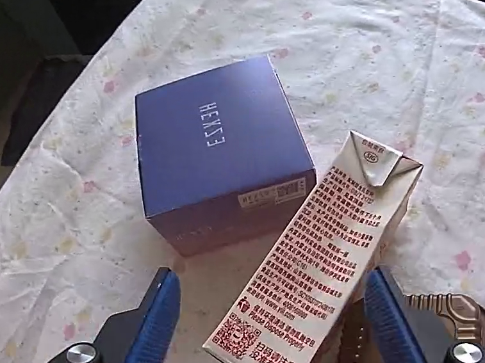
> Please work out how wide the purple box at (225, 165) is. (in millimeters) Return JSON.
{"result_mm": 77}
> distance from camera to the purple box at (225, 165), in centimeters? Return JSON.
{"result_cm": 17.4}
